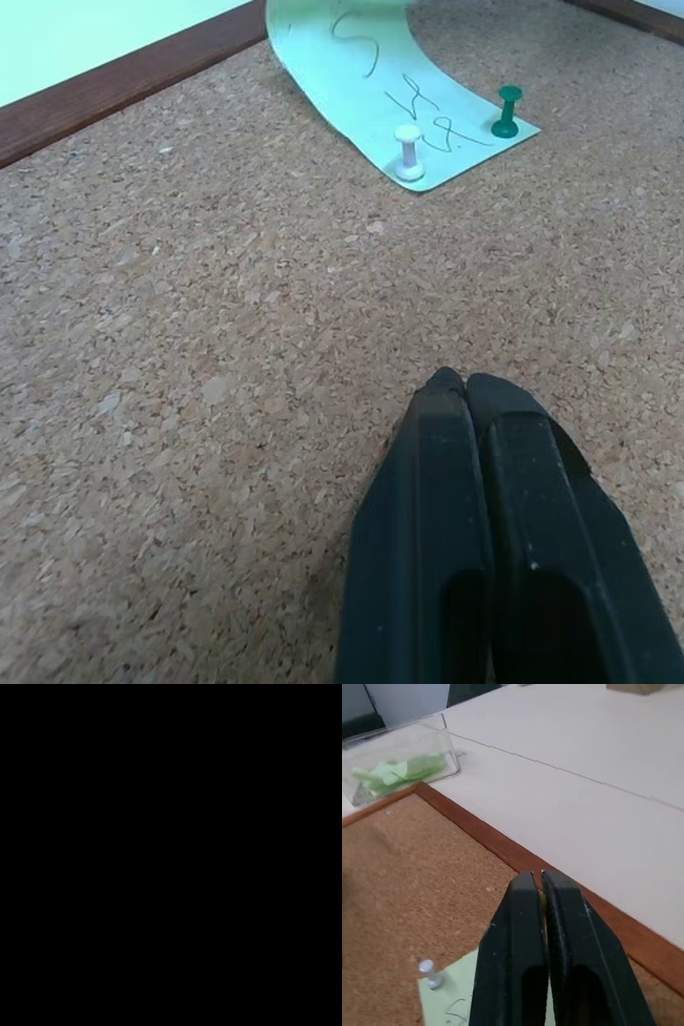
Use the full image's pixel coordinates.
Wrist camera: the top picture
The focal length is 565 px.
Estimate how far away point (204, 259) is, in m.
0.12
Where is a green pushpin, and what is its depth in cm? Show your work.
Location: (508, 110)
Endpoints: (503, 137), (510, 85)
Apparent size = sqrt((510 - 503)^2 + (137 - 85)^2) = 52 px
True size ≈ 1.4 cm
Depth = focal length * true size / apparent size = 565 * 1.4 / 52 = 15.2 cm
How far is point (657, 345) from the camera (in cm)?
12.0
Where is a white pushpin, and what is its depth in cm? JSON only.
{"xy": [410, 148], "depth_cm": 13.9}
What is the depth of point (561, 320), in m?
0.12
